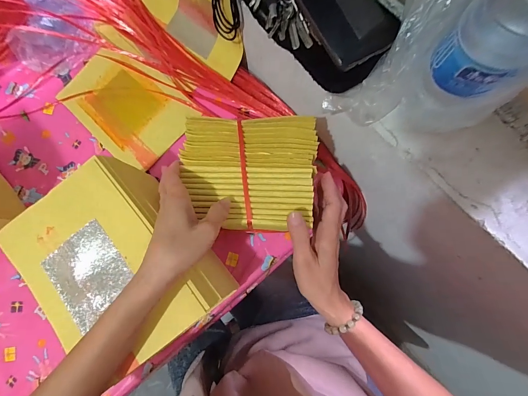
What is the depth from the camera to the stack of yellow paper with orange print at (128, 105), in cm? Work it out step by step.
Opposite edges: (86, 63), (170, 147)
True span parallel to the image plane ~ 21.1 cm
Apparent span = sqrt((170 - 86)**2 + (147 - 63)**2) = 119 px
Focal length ~ 280 px
Distance from the camera = focal length * true span / apparent span = 280 * 21.1 / 119 = 49.6 cm
